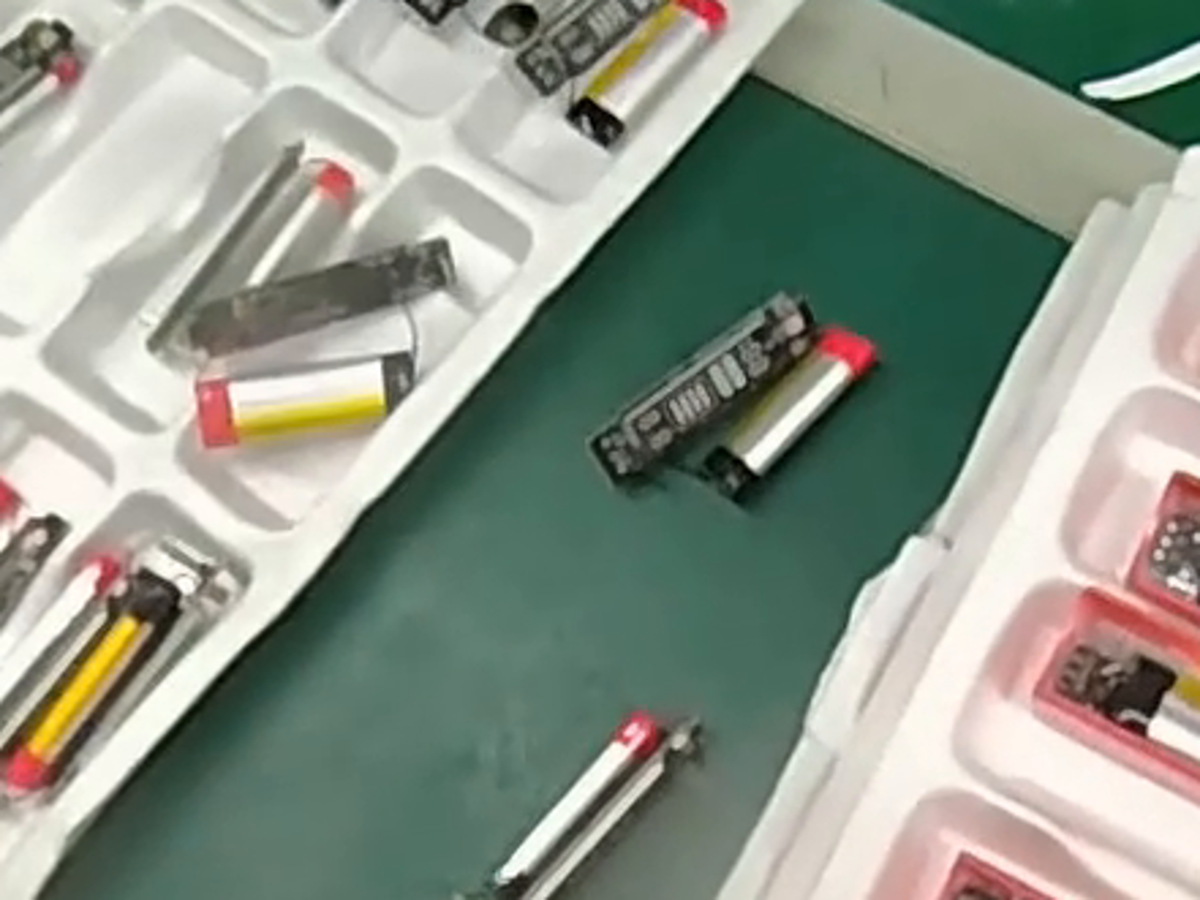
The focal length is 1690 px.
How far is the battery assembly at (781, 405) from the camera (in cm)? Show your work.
Edges: (862, 336), (714, 485)
True span: about 5.6 cm
Span in the image = sqrt((862 - 714)^2 + (485 - 336)^2) = 210 px
Depth = focal length * true span / span in the image = 1690 * 5.6 / 210 = 45.1 cm
